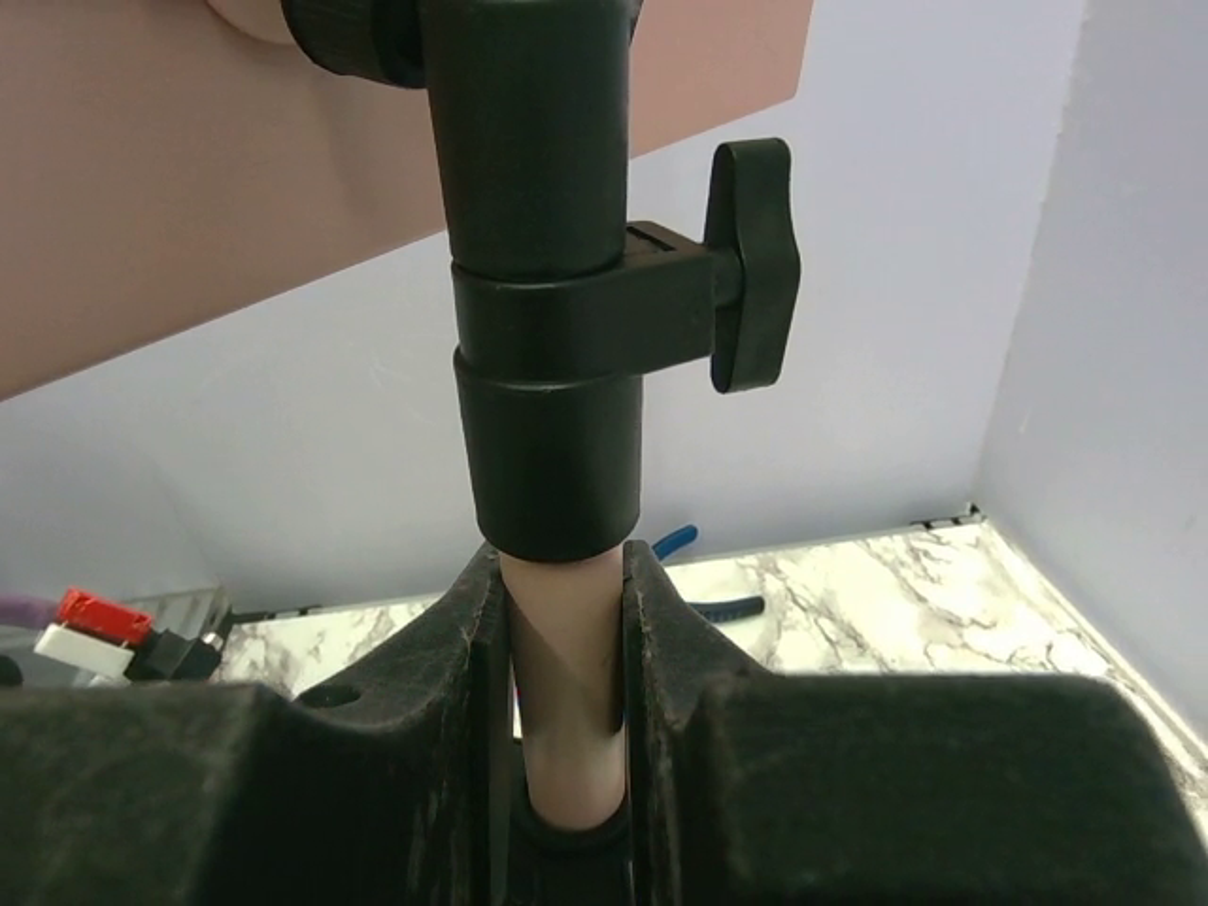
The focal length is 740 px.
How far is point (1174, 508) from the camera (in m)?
0.518
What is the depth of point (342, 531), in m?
0.667
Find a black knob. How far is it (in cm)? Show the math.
Position in the image: (748, 225)
Edges: (746, 142), (759, 385)
Apparent size = √((759 − 746)² + (385 − 142)²) = 243 px
Actual size ≈ 3.7 cm
Depth = focal length × actual size ÷ apparent size = 740 × 3.7 ÷ 243 = 11.3 cm
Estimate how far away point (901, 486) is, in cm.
73.1
